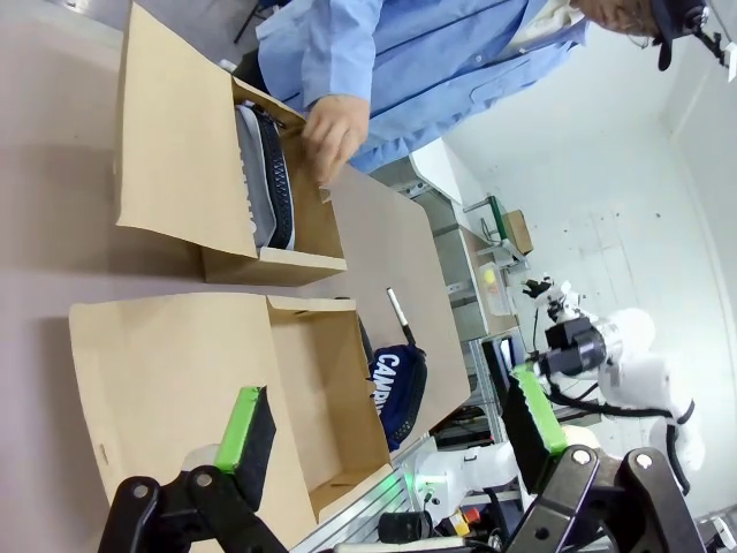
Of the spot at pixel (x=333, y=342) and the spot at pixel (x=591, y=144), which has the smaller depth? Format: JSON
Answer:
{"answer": "spot at pixel (x=333, y=342)"}
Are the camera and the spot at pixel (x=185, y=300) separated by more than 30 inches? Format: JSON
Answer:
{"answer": false}
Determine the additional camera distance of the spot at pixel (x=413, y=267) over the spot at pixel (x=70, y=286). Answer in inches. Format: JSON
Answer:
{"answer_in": 28.7}
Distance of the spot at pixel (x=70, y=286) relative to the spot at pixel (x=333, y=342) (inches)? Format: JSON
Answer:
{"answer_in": 14.4}
